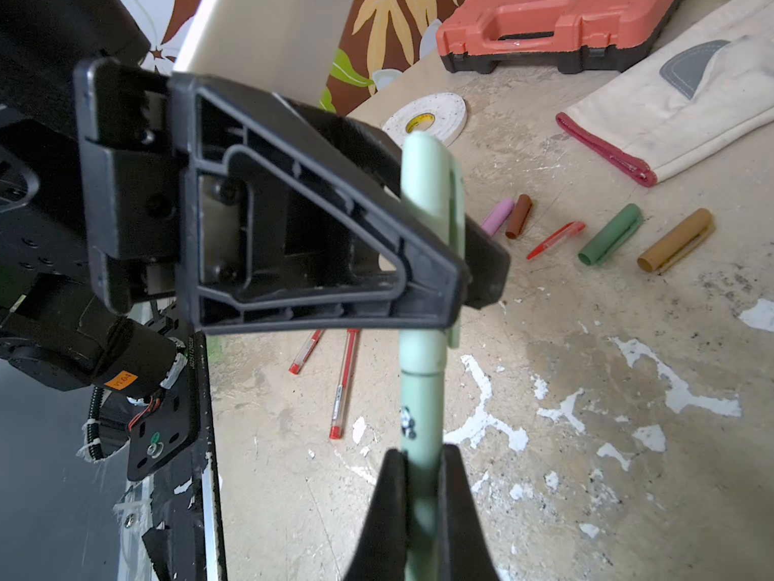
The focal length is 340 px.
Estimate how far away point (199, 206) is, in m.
0.089
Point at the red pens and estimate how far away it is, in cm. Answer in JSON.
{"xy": [345, 384], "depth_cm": 28.2}
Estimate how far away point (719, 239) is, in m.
0.236
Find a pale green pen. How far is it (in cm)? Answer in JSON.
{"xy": [419, 394], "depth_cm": 8.6}
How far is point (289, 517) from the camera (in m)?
0.245
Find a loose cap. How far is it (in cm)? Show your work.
Pixel: (611, 234)
Edge pixels: (584, 263), (640, 209)
Apparent size = √((640 - 584)² + (263 - 209)²) = 78 px
Actual size ≈ 5.9 cm
Depth = focal length × actual size / apparent size = 340 × 5.9 / 78 = 25.7 cm
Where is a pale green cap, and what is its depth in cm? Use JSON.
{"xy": [427, 184], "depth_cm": 8.6}
